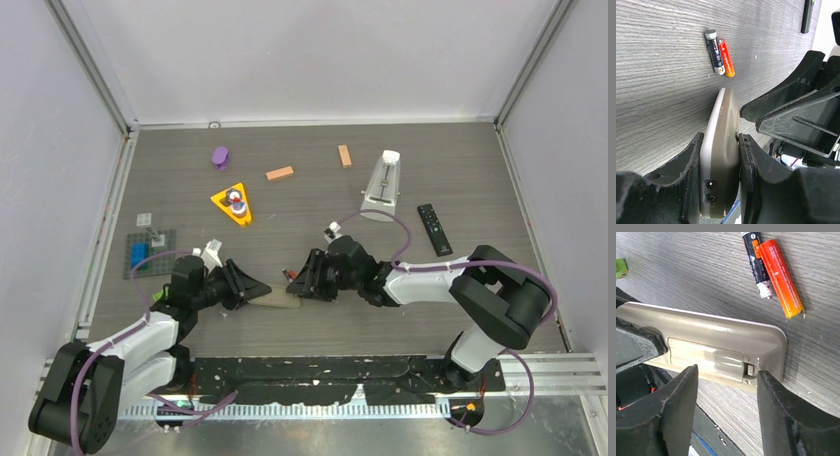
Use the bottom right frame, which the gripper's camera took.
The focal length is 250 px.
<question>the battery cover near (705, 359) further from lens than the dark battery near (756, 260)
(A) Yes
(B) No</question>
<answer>A</answer>
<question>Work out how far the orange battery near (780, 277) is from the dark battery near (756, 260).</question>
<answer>0.020m</answer>
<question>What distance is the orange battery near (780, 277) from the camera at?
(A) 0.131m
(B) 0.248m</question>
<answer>A</answer>
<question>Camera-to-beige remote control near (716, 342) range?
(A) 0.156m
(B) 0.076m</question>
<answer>A</answer>
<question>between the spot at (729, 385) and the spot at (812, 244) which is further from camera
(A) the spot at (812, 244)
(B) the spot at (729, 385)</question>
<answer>B</answer>
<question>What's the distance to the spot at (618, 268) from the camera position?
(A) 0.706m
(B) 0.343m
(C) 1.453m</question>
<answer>B</answer>
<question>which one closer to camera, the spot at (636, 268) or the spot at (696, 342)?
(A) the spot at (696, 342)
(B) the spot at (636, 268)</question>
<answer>A</answer>
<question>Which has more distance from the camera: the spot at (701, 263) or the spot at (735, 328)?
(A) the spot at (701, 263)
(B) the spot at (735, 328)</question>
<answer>A</answer>
